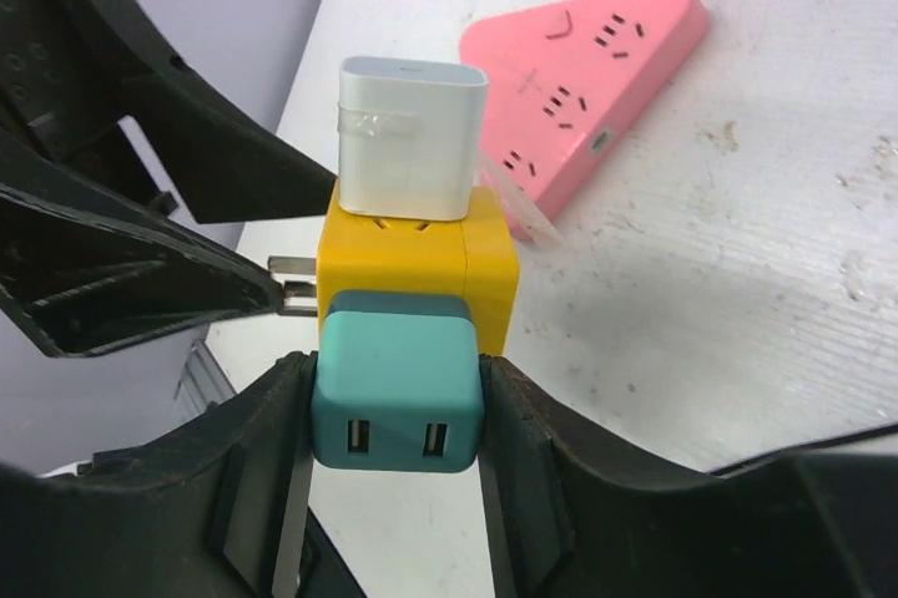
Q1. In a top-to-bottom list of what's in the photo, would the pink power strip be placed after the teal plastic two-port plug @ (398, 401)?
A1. no

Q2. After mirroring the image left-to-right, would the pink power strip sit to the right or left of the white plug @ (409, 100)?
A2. left

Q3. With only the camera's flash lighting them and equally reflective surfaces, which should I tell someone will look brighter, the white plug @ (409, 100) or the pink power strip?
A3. the white plug

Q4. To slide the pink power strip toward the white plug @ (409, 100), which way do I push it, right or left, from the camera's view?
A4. left

